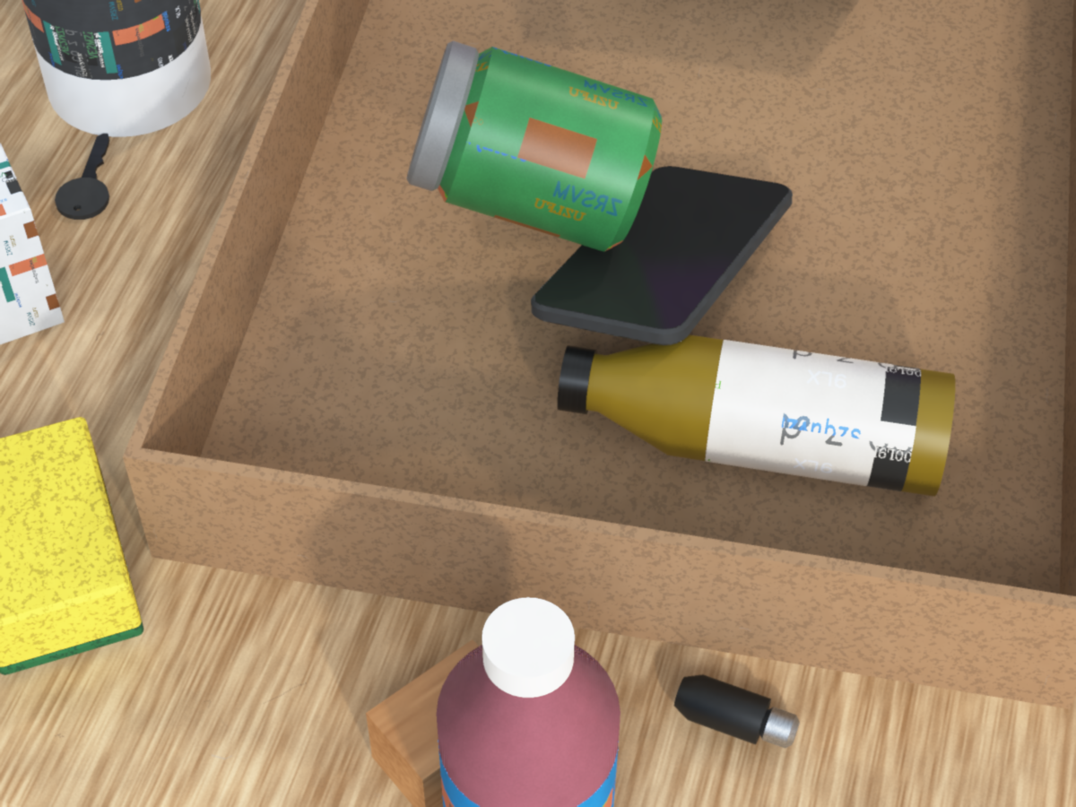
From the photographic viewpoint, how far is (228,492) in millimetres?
779

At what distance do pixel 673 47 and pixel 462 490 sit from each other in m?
0.317

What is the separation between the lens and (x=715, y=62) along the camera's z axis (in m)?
1.026

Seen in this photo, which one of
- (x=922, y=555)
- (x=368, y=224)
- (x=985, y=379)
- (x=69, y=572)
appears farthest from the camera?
(x=368, y=224)

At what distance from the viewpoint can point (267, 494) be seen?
77.4 cm

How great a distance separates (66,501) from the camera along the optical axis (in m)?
0.802

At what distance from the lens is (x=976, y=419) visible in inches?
34.52

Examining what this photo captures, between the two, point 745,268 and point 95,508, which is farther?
point 745,268

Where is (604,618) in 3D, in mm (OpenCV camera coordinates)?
(28, 91, 800)

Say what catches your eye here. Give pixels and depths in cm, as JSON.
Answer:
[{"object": "jar", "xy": [536, 145], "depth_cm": 83.8}, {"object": "phone", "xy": [665, 257], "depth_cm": 88.3}]

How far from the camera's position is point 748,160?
0.980m

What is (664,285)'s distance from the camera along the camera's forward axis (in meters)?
0.861

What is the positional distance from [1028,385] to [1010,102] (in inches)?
7.63

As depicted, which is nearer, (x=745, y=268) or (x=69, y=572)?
(x=69, y=572)

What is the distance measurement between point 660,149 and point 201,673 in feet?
1.225

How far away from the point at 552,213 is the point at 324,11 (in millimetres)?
194

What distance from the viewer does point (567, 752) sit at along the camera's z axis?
0.631 metres

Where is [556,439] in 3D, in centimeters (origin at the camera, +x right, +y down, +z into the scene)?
(0.8, 1.7, 86.9)
